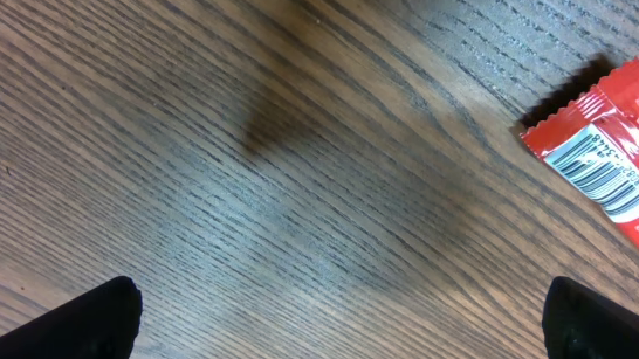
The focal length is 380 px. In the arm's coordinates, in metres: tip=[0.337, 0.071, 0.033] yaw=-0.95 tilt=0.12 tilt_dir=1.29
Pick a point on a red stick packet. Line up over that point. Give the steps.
Red stick packet: pixel (613, 142)
Going straight down, the gripper lands at: (342, 221)
Error right in the picture ≈ 0.076 m
Error up in the picture ≈ 0.036 m
Picture right, in the arm's axes = (cos(yaw), sin(yaw)) = (cos(-0.95), sin(-0.95)) = (0.582, -0.813)
Picture up, in the arm's axes = (-sin(yaw), cos(yaw)) = (0.813, 0.582)
Move = error right · picture right + error up · picture up = 0.076 · (0.582, -0.813) + 0.036 · (0.813, 0.582) = (0.073, -0.041) m
Goal = tip + move = (0.337, 0.071) + (0.073, -0.041) = (0.410, 0.030) m
Distance to move = √(0.073² + (-0.041)²) = 0.084 m
Lined up before the move (within 0.02 m)? 0.084 ≥ 0.02, so no
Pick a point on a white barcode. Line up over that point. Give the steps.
White barcode: pixel (588, 159)
Going straight down, the gripper lands at: (342, 221)
Error right in the picture ≈ 0.070 m
Error up in the picture ≈ 0.030 m
Picture right, in the arm's axes = (cos(yaw), sin(yaw)) = (cos(-0.95), sin(-0.95)) = (0.582, -0.813)
Picture up, in the arm's axes = (-sin(yaw), cos(yaw)) = (0.813, 0.582)
Move = error right · picture right + error up · picture up = 0.070 · (0.582, -0.813) + 0.030 · (0.813, 0.582) = (0.065, -0.039) m
Goal = tip + move = (0.337, 0.071) + (0.065, -0.039) = (0.402, 0.032) m
Distance to move = √(0.065² + (-0.039)²) = 0.076 m
Lined up before the move (within 0.02 m)? 0.076 ≥ 0.02, so no
